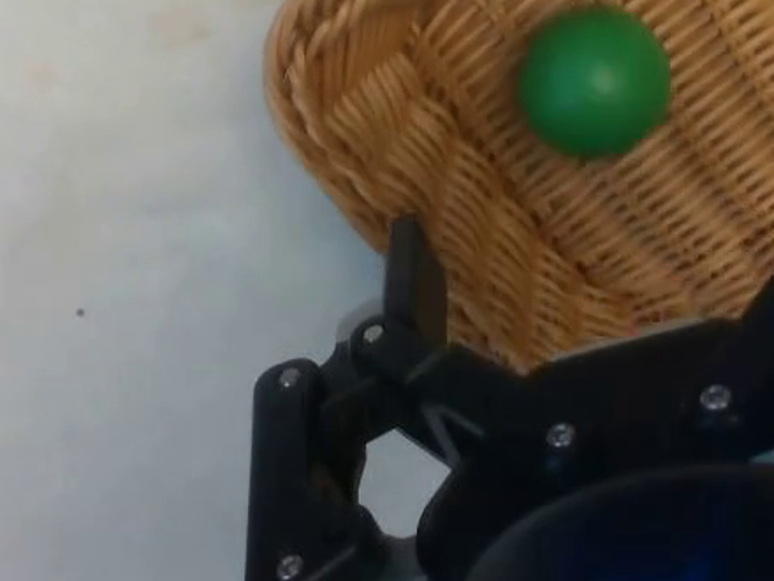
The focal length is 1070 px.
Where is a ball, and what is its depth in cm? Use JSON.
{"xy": [595, 81], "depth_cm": 30.6}
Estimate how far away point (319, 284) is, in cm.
39.0
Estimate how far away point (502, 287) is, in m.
0.34
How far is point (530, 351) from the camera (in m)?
0.34
